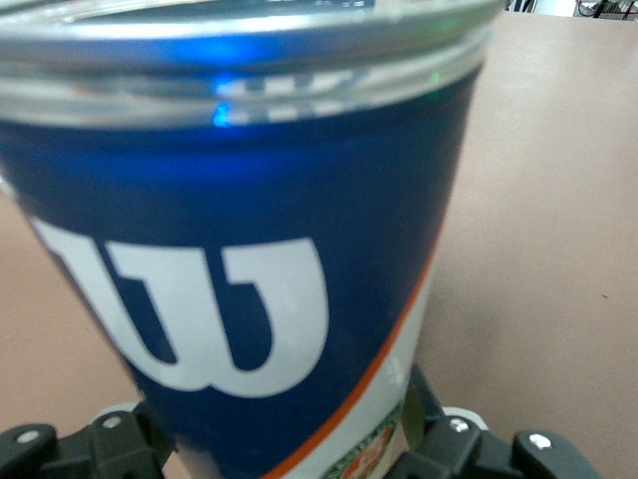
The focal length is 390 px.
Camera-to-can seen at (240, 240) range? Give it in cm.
8.3
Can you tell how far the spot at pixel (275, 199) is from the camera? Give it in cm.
8.3
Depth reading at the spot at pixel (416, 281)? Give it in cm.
18.4
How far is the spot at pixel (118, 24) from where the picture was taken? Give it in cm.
14.0
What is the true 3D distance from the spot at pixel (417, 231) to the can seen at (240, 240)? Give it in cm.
12.5
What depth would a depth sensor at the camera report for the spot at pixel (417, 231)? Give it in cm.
19.0
